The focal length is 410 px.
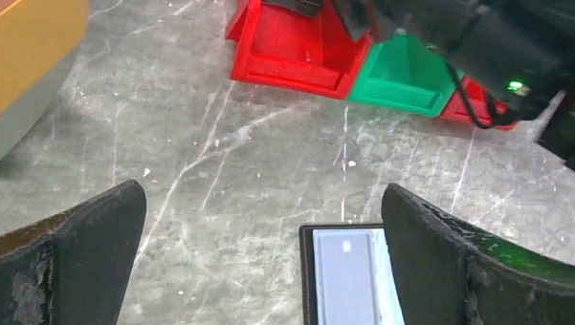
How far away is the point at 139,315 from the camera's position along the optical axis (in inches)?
12.64

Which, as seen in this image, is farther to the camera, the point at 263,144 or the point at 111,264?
the point at 263,144

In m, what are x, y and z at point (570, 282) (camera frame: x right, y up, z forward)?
(0.043, -0.018, 0.064)

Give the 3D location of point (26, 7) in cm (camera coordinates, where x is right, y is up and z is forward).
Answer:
(-11.4, 6.8, 17.3)

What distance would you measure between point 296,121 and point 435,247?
0.324 metres

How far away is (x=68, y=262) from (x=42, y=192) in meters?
0.253

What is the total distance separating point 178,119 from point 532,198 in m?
0.464

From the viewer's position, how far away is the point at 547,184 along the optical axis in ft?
1.863

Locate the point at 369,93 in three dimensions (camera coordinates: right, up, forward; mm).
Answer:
(83, 71, 418)

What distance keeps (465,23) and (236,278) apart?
0.863 ft

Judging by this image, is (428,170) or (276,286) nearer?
(276,286)

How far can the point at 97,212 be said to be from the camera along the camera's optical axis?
110 mm

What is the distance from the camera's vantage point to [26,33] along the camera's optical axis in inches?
7.37

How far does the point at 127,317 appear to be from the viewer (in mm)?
317

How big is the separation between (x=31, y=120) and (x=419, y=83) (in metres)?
0.390

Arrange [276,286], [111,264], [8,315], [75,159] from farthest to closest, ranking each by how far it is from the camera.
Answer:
1. [276,286]
2. [75,159]
3. [111,264]
4. [8,315]

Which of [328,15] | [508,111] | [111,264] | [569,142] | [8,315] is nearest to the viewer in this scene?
[8,315]

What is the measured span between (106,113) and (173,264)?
0.450ft

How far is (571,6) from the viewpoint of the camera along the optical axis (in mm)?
193

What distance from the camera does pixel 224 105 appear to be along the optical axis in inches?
15.24

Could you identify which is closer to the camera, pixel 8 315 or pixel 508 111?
pixel 8 315

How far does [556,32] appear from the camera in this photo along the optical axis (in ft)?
0.708

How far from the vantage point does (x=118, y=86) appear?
348 mm
